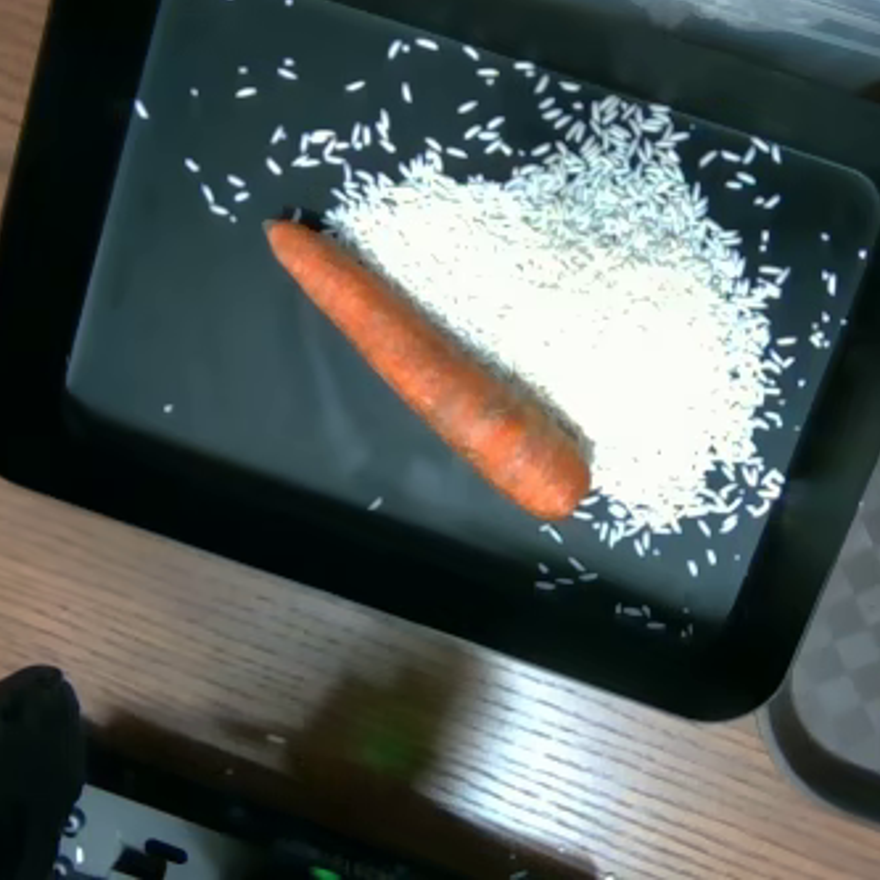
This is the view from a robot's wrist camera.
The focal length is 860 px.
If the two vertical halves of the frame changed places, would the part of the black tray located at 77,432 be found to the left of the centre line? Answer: no
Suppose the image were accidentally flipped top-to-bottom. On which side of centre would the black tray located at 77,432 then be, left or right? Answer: left
